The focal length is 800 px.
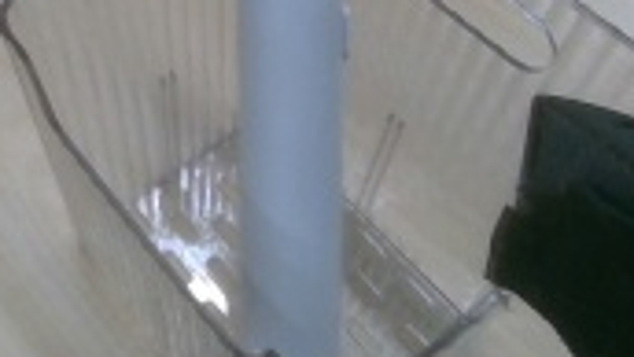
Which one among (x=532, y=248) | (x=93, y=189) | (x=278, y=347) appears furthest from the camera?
(x=278, y=347)

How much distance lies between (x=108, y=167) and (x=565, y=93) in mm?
125

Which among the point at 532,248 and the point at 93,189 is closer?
the point at 532,248

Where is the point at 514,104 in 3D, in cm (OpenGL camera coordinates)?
(4.3, 1.7, -19.2)

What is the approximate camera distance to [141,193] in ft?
0.833

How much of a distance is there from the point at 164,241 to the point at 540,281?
16.7 centimetres

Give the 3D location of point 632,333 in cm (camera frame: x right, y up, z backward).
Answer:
(3.0, -1.5, -8.9)

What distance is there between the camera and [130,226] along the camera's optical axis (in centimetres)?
16.2

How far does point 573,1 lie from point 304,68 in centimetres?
5.4

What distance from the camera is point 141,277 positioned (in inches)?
7.22

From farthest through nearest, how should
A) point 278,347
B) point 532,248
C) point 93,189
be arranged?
1. point 278,347
2. point 93,189
3. point 532,248

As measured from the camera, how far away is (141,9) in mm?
196

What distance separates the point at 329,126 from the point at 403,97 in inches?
1.65

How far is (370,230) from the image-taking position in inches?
10.34

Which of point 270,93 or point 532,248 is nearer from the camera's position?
point 532,248

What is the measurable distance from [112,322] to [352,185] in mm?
86

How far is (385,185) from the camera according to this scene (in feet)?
0.825

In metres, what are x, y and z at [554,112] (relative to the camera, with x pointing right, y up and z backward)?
(0.026, 0.008, -0.098)

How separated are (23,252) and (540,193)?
0.612 ft

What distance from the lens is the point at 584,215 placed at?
94 millimetres

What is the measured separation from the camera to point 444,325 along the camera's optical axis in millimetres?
252

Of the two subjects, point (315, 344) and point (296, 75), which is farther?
point (315, 344)

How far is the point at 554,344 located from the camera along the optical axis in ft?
0.838
